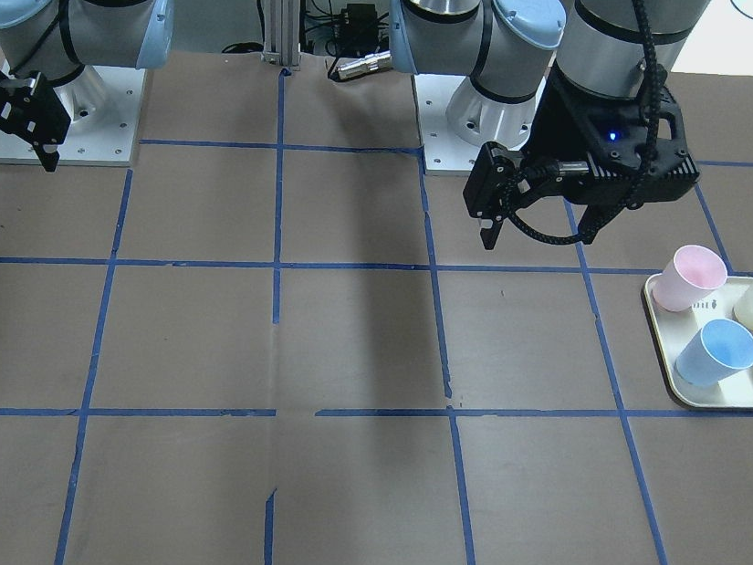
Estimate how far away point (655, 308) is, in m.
0.951
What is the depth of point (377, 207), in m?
1.037
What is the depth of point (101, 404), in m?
0.848
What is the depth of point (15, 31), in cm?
90.9
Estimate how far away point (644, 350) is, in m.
0.927
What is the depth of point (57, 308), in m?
0.913
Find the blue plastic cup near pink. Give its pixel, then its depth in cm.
(719, 344), 88.8 cm
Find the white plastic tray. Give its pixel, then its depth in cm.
(711, 360), 84.0 cm
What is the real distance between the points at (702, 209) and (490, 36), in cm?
47.2
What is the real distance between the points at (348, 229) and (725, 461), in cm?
61.9
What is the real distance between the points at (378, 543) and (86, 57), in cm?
80.3
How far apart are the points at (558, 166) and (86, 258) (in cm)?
71.2
